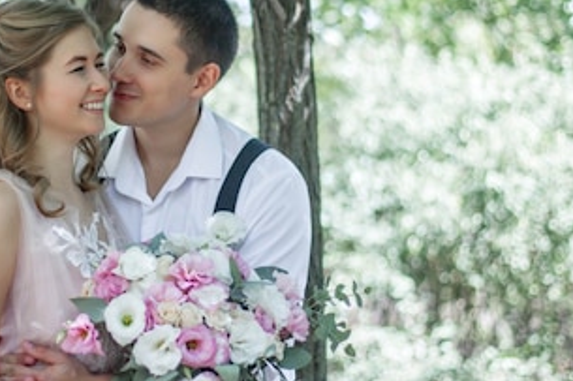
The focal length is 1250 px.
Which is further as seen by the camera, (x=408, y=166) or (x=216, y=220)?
(x=408, y=166)

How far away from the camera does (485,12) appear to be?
8487 millimetres

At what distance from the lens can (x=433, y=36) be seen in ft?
28.6

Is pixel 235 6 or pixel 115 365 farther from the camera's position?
pixel 235 6

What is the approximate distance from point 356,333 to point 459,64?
6.73 ft

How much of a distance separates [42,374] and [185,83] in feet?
2.98

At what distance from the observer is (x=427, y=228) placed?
271 inches

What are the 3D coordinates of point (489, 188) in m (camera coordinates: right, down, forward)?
(1.07, -0.01, 6.64)

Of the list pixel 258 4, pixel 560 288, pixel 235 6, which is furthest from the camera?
pixel 235 6

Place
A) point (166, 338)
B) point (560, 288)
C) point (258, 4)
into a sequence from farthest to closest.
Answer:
point (560, 288), point (258, 4), point (166, 338)

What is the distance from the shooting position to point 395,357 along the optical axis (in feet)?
20.3

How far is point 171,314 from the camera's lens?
7.93 ft

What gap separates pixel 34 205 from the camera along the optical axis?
2.63 meters

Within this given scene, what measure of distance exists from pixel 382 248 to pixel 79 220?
4.34 m

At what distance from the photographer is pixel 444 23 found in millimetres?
8518

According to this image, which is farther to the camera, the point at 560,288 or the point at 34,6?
the point at 560,288

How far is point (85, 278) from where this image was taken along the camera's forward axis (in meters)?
2.64

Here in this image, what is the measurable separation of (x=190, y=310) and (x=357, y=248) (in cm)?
468

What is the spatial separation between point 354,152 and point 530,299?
1411 mm

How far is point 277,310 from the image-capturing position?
2.52 m

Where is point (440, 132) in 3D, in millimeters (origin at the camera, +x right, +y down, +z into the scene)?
(865, -329, 7044)

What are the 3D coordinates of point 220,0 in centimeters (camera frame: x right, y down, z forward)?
(-18, -51, 331)

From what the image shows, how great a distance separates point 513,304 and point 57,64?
174 inches
